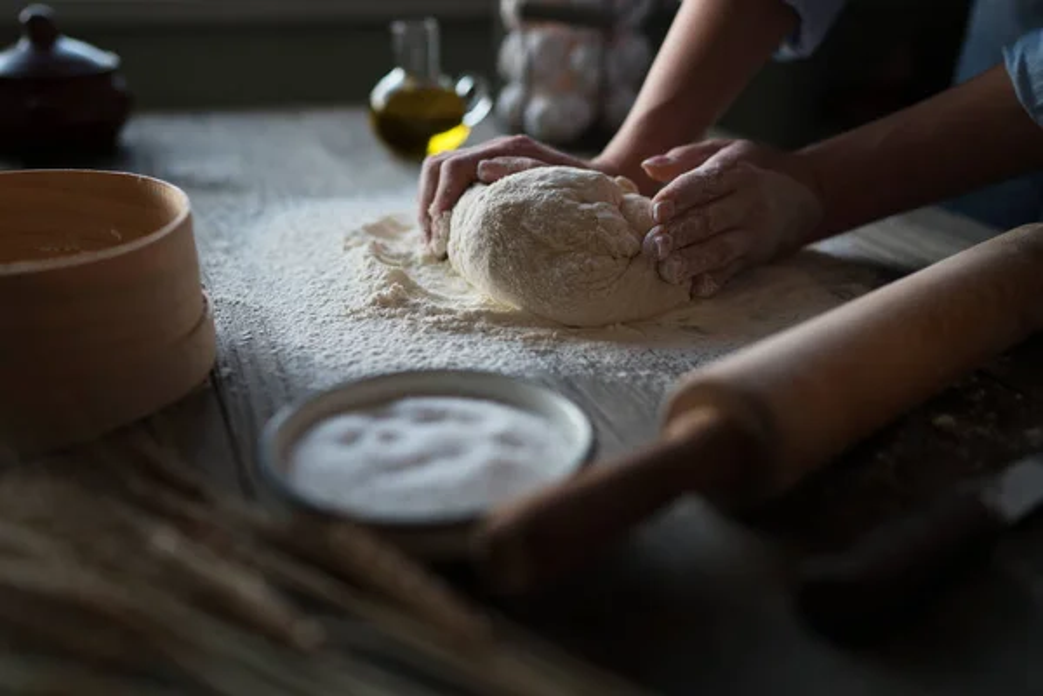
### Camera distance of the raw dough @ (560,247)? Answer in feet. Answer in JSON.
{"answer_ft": 4.0}

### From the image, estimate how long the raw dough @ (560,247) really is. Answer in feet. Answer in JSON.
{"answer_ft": 0.7}

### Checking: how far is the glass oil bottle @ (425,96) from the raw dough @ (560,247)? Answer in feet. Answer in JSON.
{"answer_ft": 2.0}

